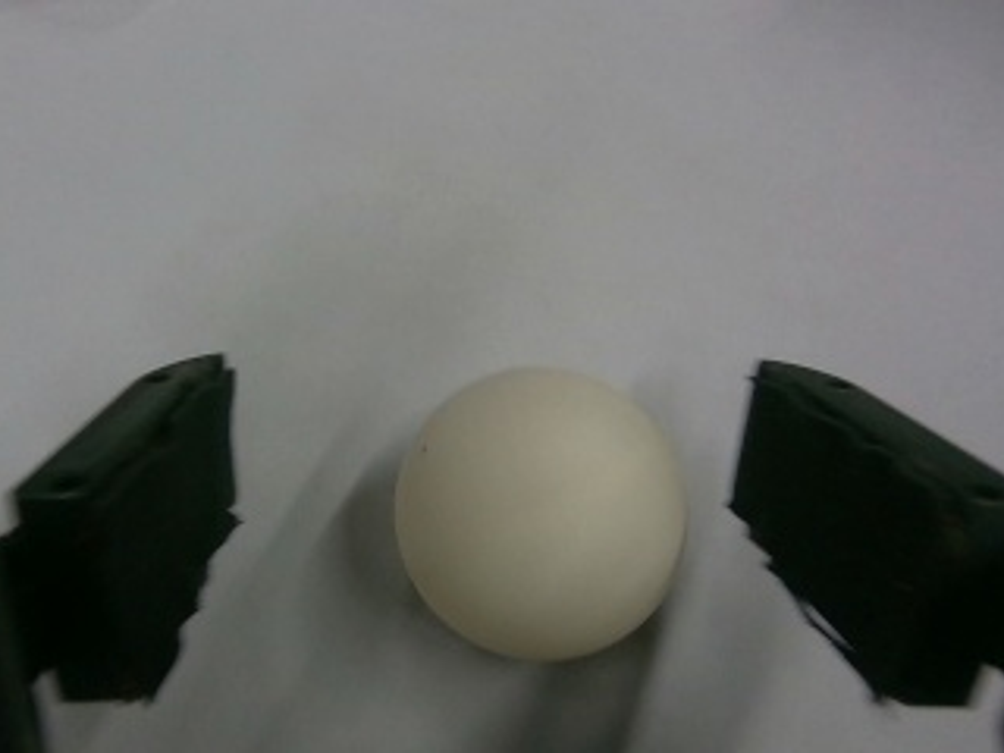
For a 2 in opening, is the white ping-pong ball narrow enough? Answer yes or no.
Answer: Yes
